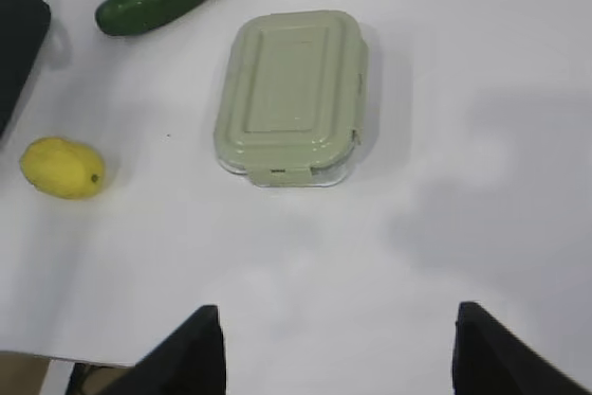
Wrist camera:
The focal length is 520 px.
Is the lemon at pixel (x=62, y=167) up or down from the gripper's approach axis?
Down

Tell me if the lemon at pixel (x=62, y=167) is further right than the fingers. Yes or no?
No

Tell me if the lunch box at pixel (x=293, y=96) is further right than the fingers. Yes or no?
No

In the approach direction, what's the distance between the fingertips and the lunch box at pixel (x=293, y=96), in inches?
10.9in

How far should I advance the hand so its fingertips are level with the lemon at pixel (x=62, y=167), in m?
0.292m

